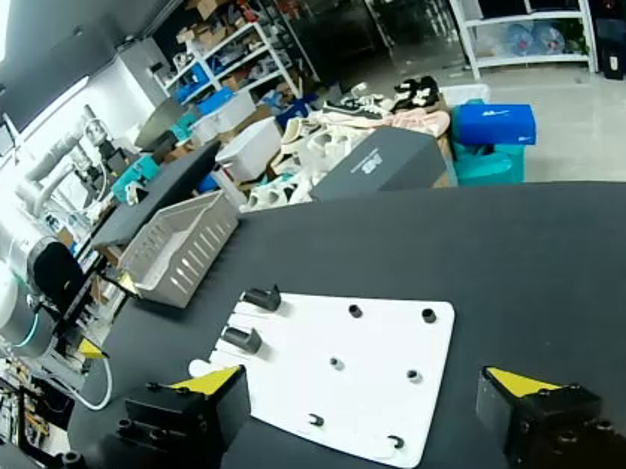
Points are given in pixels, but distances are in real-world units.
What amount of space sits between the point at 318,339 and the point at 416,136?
0.66 metres

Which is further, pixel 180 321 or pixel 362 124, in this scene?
pixel 362 124

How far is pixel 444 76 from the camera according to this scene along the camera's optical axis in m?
2.69

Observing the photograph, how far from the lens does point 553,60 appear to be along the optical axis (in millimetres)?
1821

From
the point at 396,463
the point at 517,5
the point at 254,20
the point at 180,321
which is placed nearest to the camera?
the point at 396,463

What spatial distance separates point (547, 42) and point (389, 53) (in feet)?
9.14

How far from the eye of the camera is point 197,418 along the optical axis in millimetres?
67

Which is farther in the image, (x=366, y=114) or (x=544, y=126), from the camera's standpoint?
(x=544, y=126)

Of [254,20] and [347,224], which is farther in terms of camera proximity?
[254,20]

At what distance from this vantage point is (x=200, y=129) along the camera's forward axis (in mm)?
2758

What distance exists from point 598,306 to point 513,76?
2871mm

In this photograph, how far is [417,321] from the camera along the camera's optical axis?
0.909 ft

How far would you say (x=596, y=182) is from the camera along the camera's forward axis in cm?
26.7

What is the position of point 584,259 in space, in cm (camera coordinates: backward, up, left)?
(-22.3, -2.0, -26.3)

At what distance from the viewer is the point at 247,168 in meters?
1.79

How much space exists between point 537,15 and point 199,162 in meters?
2.75

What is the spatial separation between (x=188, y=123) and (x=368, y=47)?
9.604 ft

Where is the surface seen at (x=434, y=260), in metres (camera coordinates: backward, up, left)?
(-0.329, -0.028, -0.133)

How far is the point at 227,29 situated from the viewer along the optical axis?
120.79 inches

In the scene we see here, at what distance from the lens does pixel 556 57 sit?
1.79 metres

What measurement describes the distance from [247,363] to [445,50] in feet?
14.00

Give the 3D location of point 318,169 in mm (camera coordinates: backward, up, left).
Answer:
(-1061, 222, -17)

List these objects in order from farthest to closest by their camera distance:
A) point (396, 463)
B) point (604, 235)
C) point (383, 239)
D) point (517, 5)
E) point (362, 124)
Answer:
1. point (517, 5)
2. point (362, 124)
3. point (383, 239)
4. point (604, 235)
5. point (396, 463)
